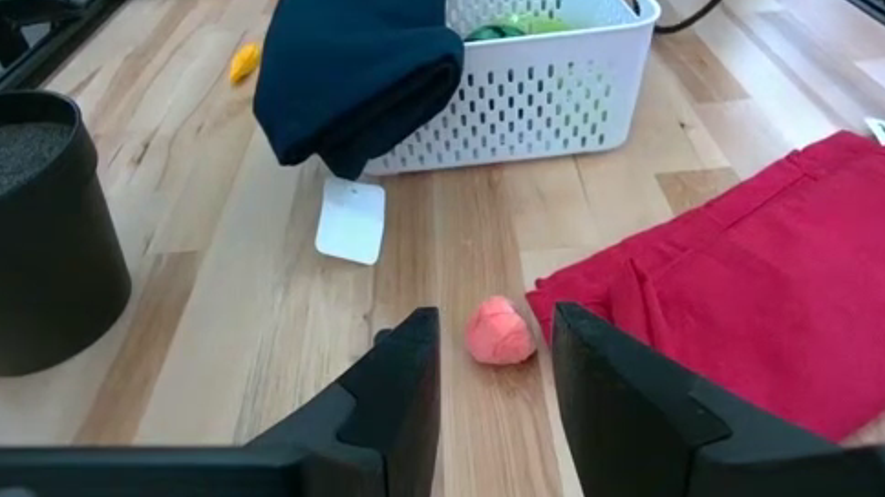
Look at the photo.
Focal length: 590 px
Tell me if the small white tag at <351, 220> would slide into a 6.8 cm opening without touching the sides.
yes
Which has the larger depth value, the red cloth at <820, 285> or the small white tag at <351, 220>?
small white tag
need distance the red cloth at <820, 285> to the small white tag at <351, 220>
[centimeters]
23.0
